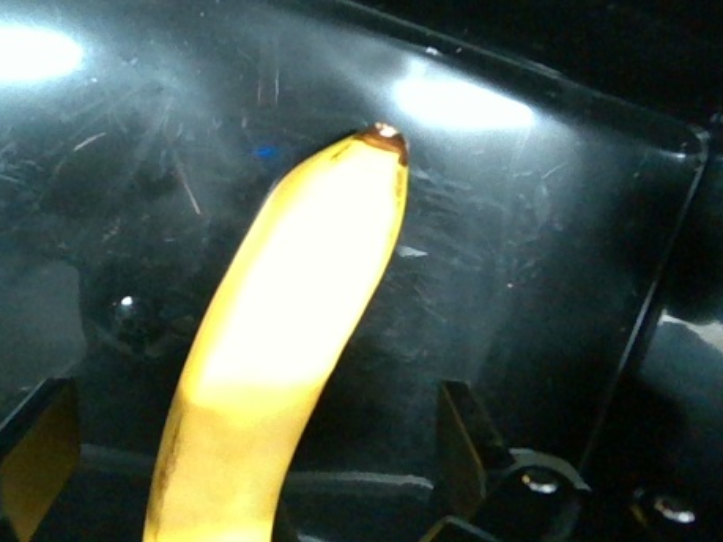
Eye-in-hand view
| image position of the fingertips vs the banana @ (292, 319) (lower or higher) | lower |
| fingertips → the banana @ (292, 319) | 3.4 cm |
